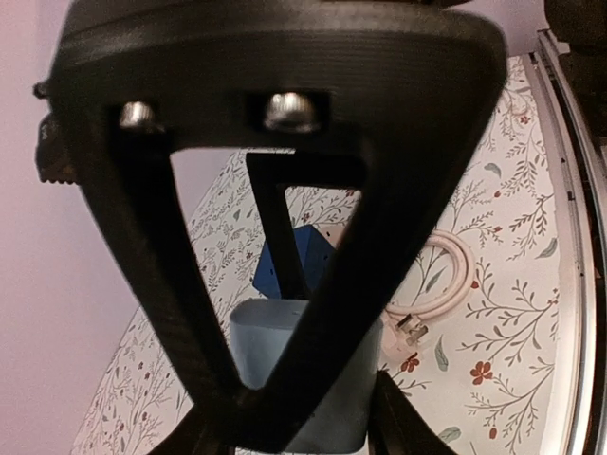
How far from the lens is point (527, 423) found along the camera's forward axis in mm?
157

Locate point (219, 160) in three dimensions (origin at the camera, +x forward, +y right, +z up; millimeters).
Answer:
(812, -210, 161)

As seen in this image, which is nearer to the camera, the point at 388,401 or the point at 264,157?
the point at 388,401

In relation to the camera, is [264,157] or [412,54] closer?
[412,54]

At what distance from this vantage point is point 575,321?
0.176 meters

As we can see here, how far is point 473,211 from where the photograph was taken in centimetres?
29.7

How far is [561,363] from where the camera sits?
0.166 meters

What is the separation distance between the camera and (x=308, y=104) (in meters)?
0.036

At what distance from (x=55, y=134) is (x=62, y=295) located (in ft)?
1.941

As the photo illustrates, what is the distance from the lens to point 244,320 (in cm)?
8.1

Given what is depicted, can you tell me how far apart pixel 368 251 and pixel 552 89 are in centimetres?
48.8

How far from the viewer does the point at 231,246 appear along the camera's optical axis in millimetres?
537

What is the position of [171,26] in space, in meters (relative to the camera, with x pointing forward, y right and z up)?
(0.032, -0.015, 0.024)

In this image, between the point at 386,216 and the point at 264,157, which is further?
the point at 264,157

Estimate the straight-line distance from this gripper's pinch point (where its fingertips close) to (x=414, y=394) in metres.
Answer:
0.182

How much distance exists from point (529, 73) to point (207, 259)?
2.017ft

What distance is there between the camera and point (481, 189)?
30.7 cm

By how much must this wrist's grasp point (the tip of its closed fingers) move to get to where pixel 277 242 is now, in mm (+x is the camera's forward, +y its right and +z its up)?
(45, -10, 44)

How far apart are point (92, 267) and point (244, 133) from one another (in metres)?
0.674

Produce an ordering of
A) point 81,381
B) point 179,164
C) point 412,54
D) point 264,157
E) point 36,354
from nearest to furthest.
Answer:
point 412,54, point 264,157, point 36,354, point 81,381, point 179,164

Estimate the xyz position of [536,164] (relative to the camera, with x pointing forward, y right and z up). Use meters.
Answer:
(0.277, 0.249, 0.062)

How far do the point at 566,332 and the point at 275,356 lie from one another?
0.766 ft

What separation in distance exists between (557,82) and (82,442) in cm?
103.4

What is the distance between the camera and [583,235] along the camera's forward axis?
0.208 meters

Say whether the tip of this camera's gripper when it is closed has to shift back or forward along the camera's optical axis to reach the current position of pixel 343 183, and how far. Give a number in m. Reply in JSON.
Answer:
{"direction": "forward", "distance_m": 0.041}

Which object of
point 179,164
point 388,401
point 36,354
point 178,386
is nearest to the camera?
point 388,401

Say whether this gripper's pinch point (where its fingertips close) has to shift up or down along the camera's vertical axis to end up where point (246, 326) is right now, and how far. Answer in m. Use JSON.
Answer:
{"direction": "up", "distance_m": 0.026}
